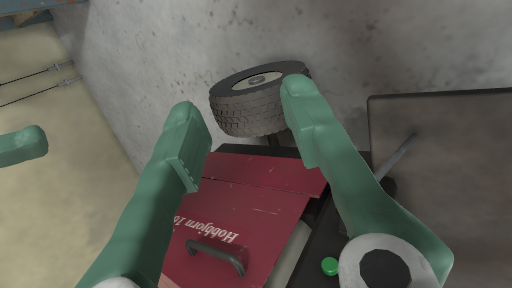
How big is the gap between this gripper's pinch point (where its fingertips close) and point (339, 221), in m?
0.418

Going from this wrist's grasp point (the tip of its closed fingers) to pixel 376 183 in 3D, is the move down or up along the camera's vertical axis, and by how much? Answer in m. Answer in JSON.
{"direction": "down", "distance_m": 0.026}

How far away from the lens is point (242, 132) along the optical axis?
0.764 m

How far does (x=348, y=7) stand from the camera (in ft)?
2.470

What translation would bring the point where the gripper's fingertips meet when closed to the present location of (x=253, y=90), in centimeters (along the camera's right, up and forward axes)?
(-0.1, 13.0, 57.5)

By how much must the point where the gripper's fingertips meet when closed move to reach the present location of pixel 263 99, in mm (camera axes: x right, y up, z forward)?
(26, 104, 565)

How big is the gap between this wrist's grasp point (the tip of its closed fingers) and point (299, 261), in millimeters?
410

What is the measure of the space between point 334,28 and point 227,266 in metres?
0.725

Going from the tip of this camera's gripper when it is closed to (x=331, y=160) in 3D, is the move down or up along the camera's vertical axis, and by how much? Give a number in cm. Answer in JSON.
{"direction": "down", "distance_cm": 2.0}

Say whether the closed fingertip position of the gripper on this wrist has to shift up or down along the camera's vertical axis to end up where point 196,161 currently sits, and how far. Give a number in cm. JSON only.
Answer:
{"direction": "down", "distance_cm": 2.3}

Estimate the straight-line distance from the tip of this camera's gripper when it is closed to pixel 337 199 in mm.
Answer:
70

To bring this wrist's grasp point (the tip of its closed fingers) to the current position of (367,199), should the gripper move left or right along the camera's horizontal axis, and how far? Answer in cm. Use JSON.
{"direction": "right", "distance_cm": 3.6}

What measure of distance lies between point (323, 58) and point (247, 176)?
47.5 centimetres

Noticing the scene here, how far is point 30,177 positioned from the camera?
5.092 feet

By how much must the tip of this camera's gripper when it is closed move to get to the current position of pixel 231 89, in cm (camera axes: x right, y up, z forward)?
(-7.1, 15.6, 68.5)

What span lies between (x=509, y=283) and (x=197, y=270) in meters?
0.699

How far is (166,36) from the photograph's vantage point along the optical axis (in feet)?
3.836

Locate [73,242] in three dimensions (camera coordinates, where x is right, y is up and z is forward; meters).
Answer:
(-1.227, -0.662, 1.755)

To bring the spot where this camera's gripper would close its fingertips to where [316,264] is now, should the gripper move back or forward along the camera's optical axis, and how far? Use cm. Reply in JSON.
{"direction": "forward", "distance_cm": 31.2}

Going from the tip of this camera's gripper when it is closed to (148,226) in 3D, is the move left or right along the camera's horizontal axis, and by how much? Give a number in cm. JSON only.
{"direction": "left", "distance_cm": 2.8}
